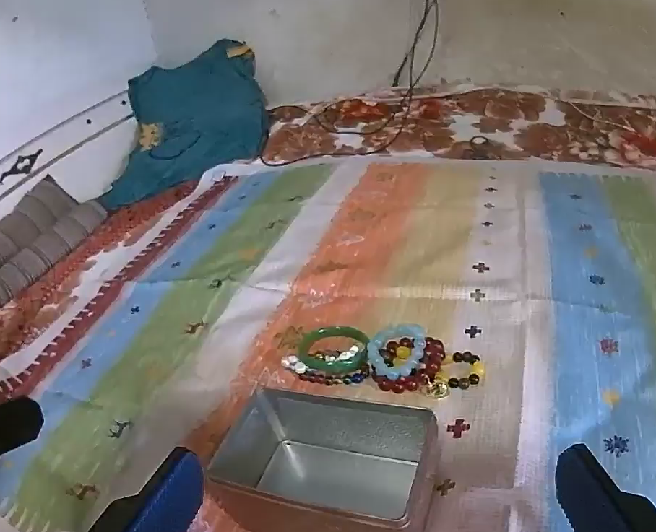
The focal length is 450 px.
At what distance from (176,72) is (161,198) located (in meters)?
0.515

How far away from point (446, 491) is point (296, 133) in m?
0.941

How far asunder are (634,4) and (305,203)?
0.885 m

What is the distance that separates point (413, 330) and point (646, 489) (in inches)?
10.43

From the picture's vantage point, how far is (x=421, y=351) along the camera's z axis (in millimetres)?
404

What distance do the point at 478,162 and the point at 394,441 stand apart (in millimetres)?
632

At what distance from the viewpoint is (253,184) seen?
906mm

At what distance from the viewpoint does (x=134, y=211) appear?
0.938m

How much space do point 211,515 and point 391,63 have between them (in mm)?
1088

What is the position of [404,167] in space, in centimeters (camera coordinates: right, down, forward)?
(13.7, -18.5, 80.8)

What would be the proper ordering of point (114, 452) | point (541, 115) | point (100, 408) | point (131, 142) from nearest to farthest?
point (114, 452) < point (100, 408) < point (541, 115) < point (131, 142)

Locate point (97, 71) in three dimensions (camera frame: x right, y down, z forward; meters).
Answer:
(-0.704, -0.604, 1.122)

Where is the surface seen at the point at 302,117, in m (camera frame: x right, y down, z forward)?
(-0.075, -0.395, 1.134)

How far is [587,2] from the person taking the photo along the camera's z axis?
0.770 m

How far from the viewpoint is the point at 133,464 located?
35.9 centimetres

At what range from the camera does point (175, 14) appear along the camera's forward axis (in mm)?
1221

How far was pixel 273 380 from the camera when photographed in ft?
1.402

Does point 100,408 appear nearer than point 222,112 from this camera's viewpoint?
Yes

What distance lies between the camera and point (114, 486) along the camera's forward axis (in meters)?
0.342

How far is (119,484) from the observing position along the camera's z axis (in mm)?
342

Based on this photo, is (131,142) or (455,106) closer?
(455,106)

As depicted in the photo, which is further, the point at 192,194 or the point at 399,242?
the point at 192,194

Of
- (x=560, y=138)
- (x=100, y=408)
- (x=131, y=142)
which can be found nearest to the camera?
(x=100, y=408)
